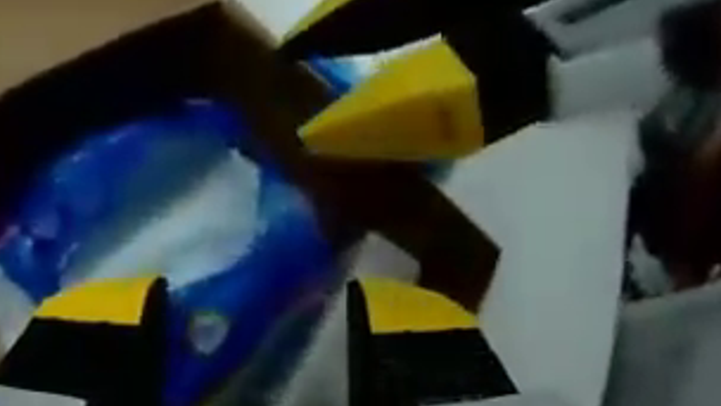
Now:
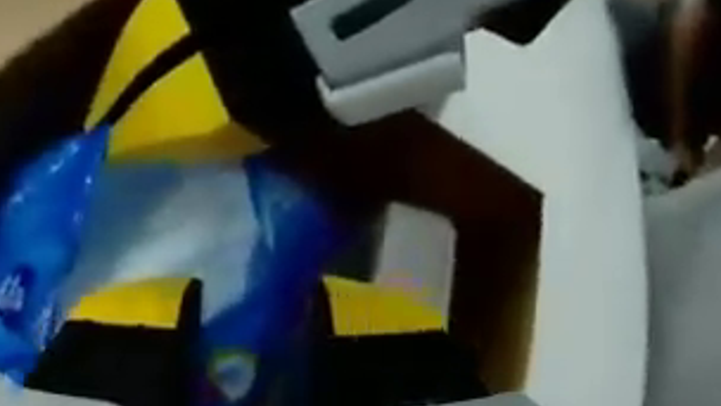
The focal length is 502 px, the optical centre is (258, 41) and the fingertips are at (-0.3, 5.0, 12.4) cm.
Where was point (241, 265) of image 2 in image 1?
[238, 251]
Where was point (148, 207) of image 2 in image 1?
[175, 190]
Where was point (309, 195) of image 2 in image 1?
[310, 210]
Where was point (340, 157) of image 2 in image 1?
[342, 187]
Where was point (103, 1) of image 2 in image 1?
[172, 22]
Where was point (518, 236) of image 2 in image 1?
[472, 284]
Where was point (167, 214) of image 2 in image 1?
[187, 199]
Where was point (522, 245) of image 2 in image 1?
[473, 293]
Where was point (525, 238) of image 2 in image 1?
[477, 287]
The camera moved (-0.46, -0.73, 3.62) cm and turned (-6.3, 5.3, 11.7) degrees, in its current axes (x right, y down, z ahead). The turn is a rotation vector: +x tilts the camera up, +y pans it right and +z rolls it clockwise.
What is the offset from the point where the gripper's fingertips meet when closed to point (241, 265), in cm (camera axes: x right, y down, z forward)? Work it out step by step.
Match in image 1: (238, 251)
Lens distortion: noticeable, but triangulation still works here
Corrected for the turn = (238, 251) rotated by (6.3, -5.3, -11.7) degrees = (229, 194)
Shift in y = 194 - 265 = -71 px
Pixels from centre = 194 - 41 = 153 px
Depth = (focal length × move down - pixels from centre × move ahead) / shift = (502 × (-0.73) - 153 × 3.62) / (-71) = (-366.46 - 553.86) / (-71) = -920.32 / (-71) = 13.0 cm
Right of the camera ≈ -0.5 cm
Down from the camera ≈ 6.2 cm
From the fingertips = (right, down, depth) - fingertips = (-0.5, 6.2, 13.0) - (-0.3, 5.0, 12.4) = (-0.2, 1.2, 0.6) cm
Between the fingers? maybe
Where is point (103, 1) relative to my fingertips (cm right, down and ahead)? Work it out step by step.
Match in image 1: (172, 22)
Lens distortion: too large to triangulate
Depth by eye ≈ 14.5 cm
Right of the camera ≈ -4.7 cm
Down from the camera ≈ -1.2 cm
From the fingertips = (right, down, depth) - fingertips = (-4.7, -1.2, 14.5) - (-0.3, 5.0, 12.4) = (-4.4, -6.2, 2.1) cm
Between the fingers? no
